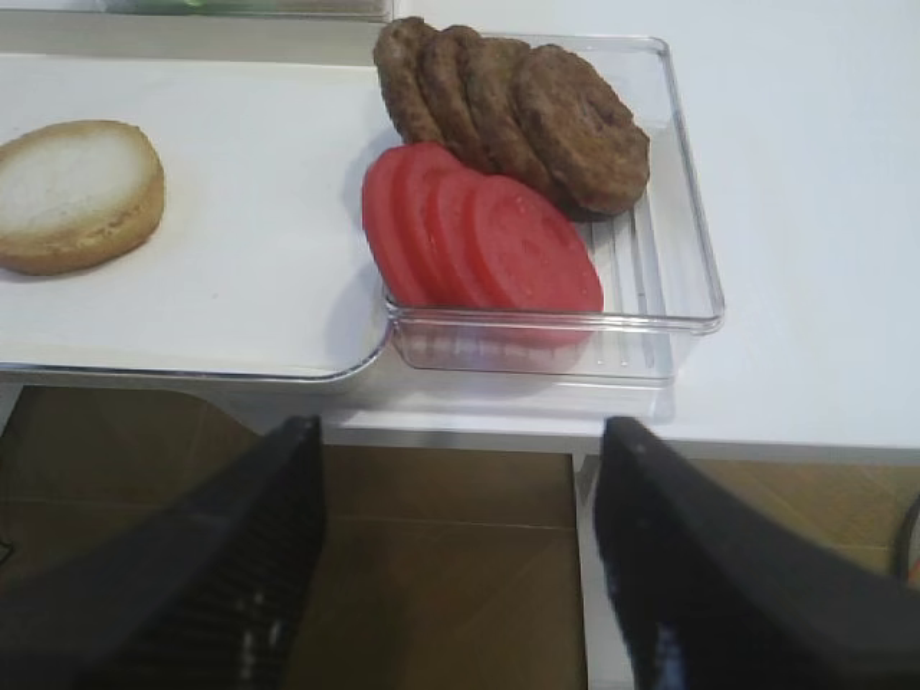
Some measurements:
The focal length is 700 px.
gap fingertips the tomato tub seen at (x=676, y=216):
27.9 centimetres
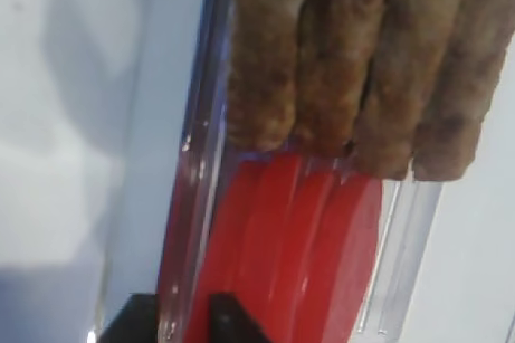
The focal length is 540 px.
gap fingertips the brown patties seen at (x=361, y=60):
7.0 centimetres
